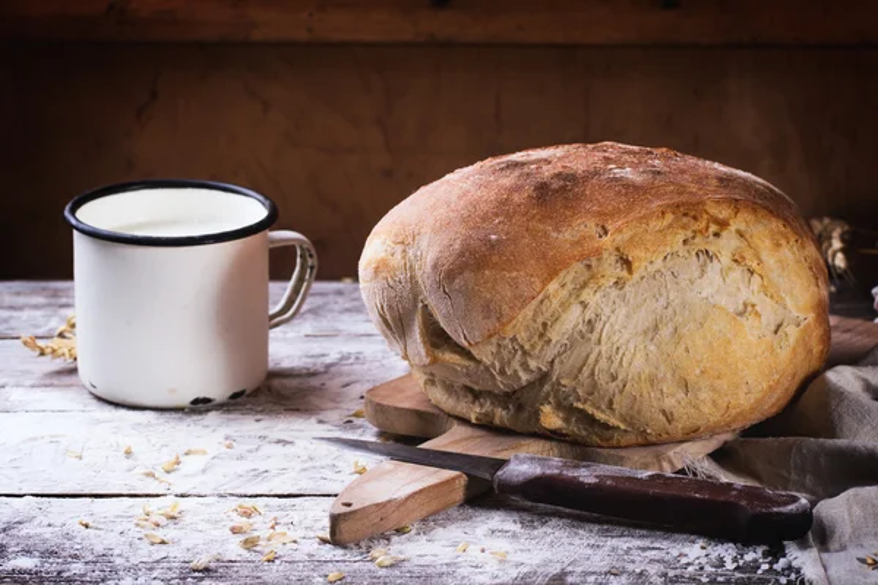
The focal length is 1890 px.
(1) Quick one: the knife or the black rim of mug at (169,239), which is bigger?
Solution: the knife
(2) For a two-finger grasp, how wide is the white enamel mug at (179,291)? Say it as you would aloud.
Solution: ninety-two millimetres
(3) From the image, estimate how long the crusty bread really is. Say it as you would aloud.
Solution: one hundred seventy-seven millimetres
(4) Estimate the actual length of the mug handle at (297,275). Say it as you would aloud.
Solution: forty millimetres
